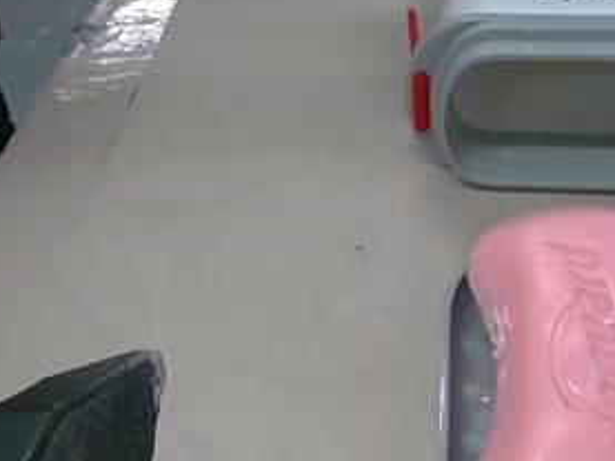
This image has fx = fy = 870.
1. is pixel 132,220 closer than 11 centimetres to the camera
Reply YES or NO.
NO
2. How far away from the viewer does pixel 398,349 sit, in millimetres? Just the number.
177
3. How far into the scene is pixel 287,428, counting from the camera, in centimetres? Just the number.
16.7
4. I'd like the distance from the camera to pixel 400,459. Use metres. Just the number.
0.159
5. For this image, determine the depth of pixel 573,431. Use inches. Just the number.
5.1
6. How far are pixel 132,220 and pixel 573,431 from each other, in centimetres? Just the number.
12.4
